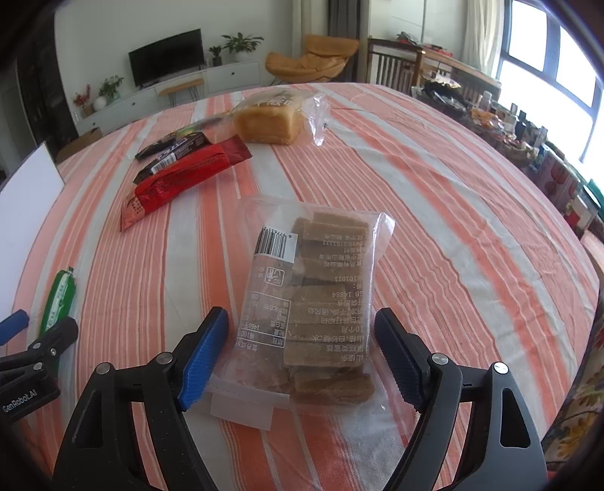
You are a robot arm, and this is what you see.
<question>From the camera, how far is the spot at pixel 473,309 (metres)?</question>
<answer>0.117 metres</answer>
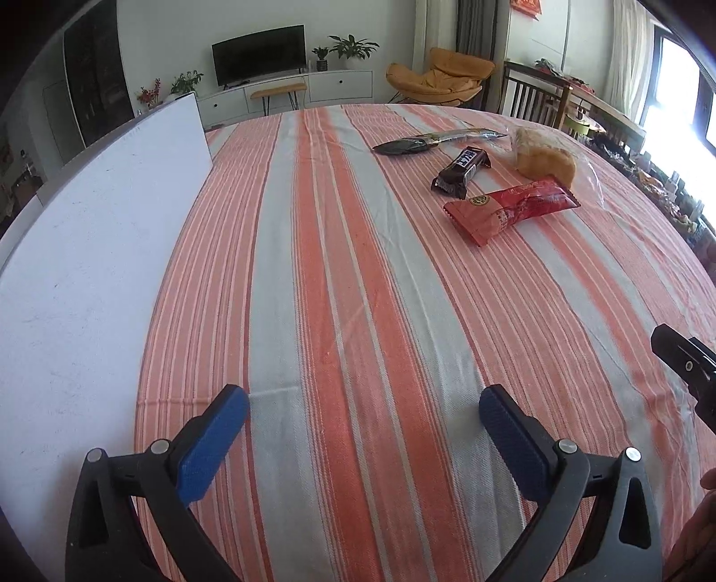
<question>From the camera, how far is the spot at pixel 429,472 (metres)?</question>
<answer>0.093 metres</answer>
